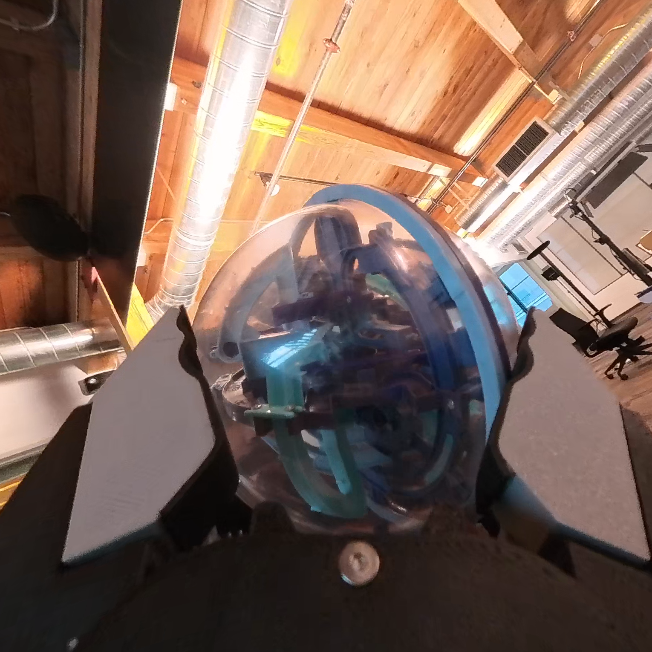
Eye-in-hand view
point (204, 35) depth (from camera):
7.1 ft
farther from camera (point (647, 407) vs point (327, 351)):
point (647, 407)
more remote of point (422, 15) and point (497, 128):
point (497, 128)
